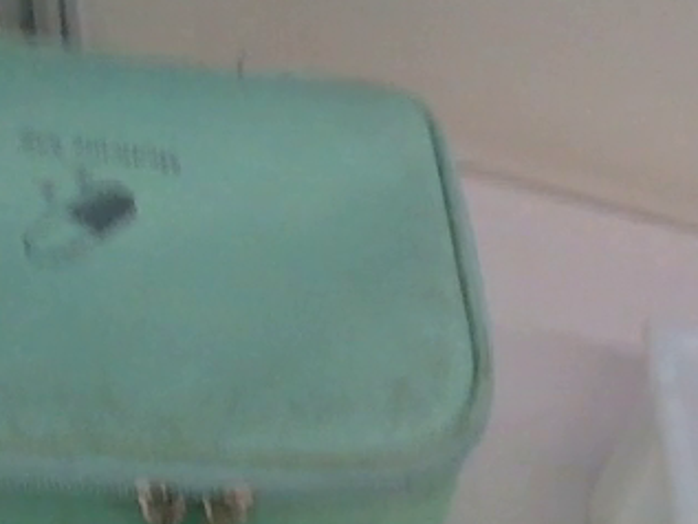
Pixel (525,7): less than 80 centimeters from camera?
Yes.
What's the range from the camera to pixel (276,108) in cm? No need to be exact.
Close to 35 centimeters.
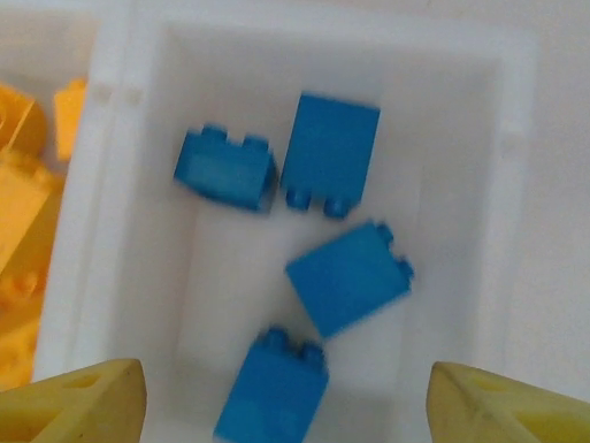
Pixel (8,82): less than 10 centimeters from camera?
No.
What's the range from the camera to pixel (381,405) in cm? No need to be exact.
Close to 20 centimeters.
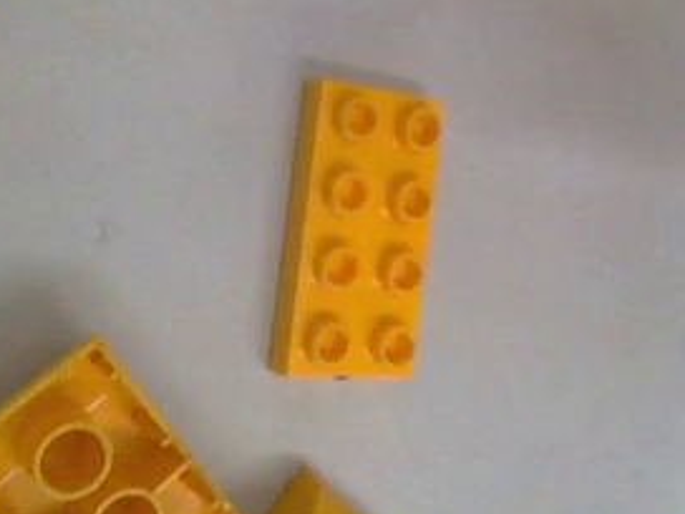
Pixel (56,212): less than 30 centimeters from camera?
Yes.
What's the range from the camera to pixel (293,422) in cm? No need to be exact.
Close to 22 centimeters.
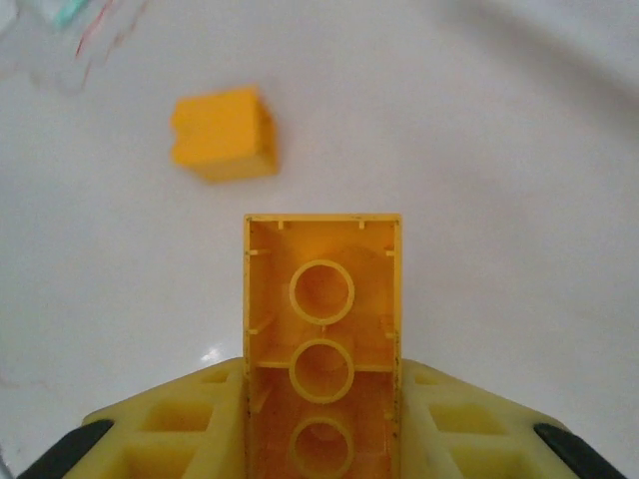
Pixel (202,387): less than 10 centimeters from camera?
Yes.
What's the range from the camera to pixel (248,299) in cm? No need to be exact.
Close to 8 centimeters.
